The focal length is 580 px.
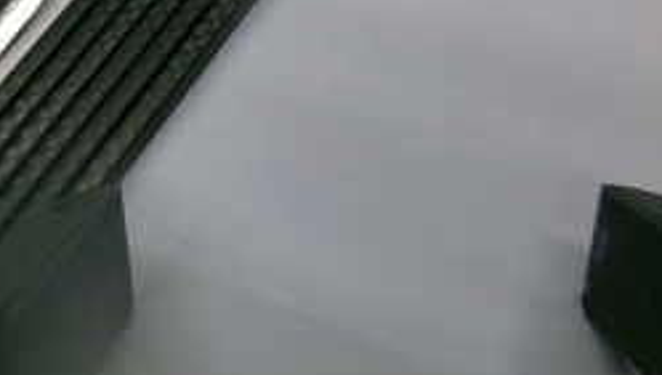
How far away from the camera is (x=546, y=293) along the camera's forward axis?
4.07 inches

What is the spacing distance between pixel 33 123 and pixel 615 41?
0.12m

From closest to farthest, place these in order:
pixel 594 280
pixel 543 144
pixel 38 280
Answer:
pixel 38 280 → pixel 594 280 → pixel 543 144

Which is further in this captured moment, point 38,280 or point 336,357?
point 336,357

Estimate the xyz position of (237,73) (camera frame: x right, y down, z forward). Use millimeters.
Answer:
(-20, -25, 123)

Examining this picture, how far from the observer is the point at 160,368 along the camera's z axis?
9.5 cm

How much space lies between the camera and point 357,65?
12.5cm

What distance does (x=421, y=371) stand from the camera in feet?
0.32

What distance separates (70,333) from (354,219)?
0.179 feet

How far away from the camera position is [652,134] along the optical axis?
119 mm

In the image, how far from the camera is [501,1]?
135 millimetres

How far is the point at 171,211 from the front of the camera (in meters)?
0.11

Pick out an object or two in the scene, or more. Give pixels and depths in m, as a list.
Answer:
- long black strip (128,62): 0.119 m

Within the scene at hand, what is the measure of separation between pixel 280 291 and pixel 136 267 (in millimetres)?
26

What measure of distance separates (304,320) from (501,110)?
0.06 metres

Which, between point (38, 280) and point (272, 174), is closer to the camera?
point (38, 280)

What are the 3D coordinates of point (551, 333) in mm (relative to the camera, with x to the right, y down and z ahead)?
(37, 25, 100)

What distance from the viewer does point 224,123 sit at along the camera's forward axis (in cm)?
11.8
